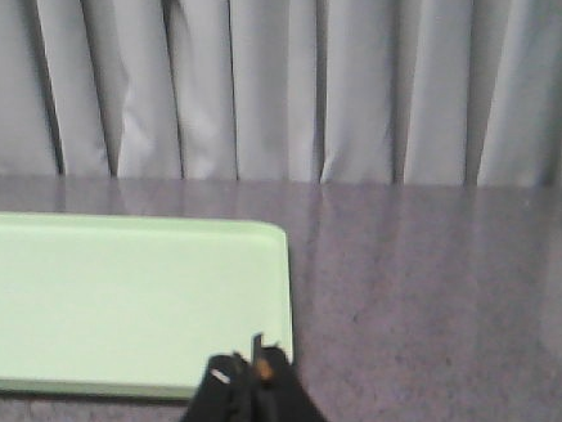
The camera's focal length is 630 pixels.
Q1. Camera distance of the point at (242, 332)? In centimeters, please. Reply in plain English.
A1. In camera coordinates, the point at (242, 332) has a depth of 40.5 cm.

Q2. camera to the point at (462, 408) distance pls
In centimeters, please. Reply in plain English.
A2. The point at (462, 408) has a depth from the camera of 34.2 cm.

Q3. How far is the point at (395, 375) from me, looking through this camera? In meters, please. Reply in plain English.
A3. The distance from the camera to the point at (395, 375) is 0.370 m.

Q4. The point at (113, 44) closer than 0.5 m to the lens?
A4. No.

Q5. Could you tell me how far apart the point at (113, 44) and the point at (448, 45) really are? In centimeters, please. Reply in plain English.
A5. The distance from the point at (113, 44) to the point at (448, 45) is 38.2 cm.

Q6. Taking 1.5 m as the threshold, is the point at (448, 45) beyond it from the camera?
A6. No.

